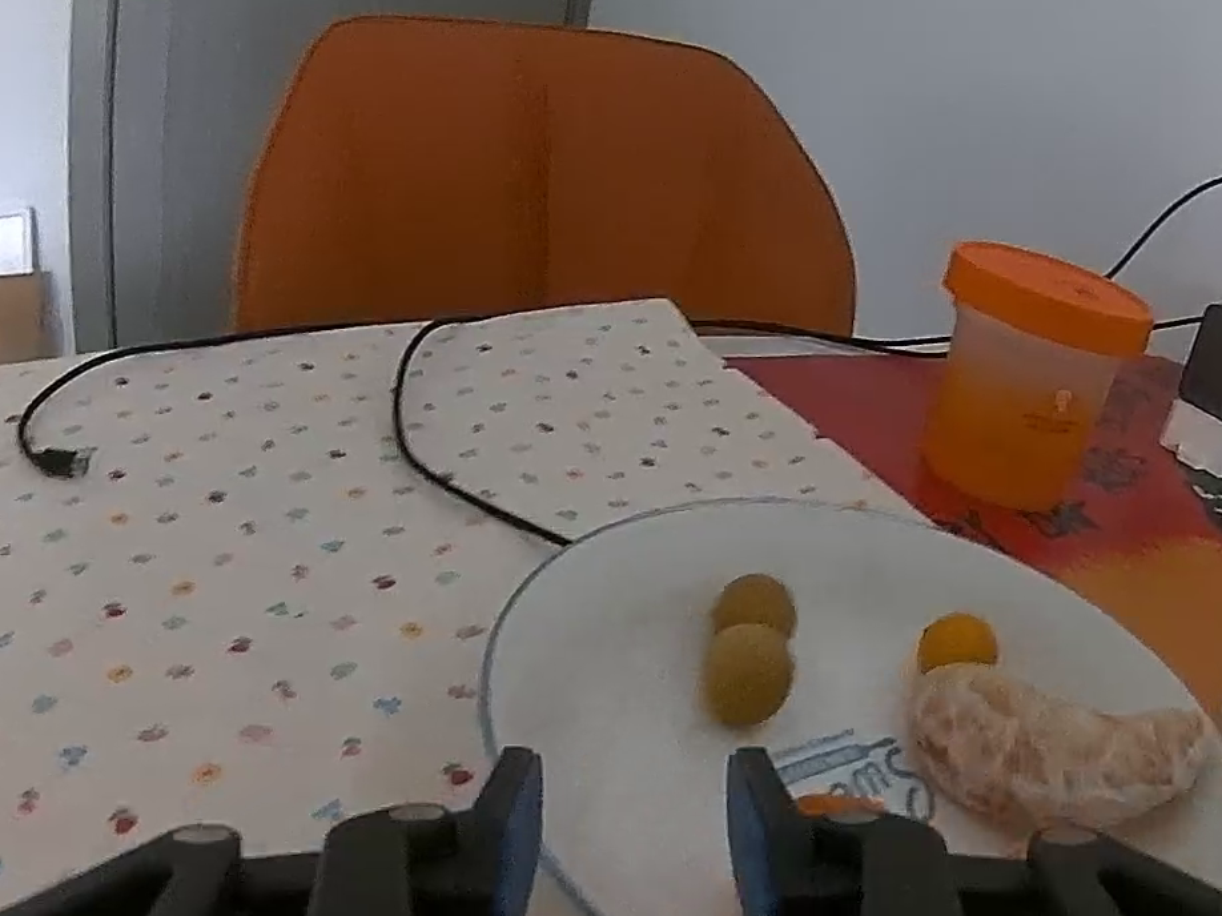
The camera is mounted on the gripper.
Between saying the orange-lidded cup is on the photo's right and saying it is on the photo's left, which is accurate, the second or the first?
[a] the first
[b] the second

[a]

In this photo, which way should my eyes move to go from the orange-lidded cup to the small yellow fruit at (750, 666), left or right?
[a] right
[b] left

[b]

If the items were numbered upward starting from the bottom of the picture, which of the orange-lidded cup or the small yellow fruit at (750, 666) gets the larger number?
[a] the orange-lidded cup
[b] the small yellow fruit

[a]

Stretching a string straight from the camera to each, which of the orange-lidded cup or the small yellow fruit at (750, 666) needs less string?
[a] the small yellow fruit
[b] the orange-lidded cup

[a]

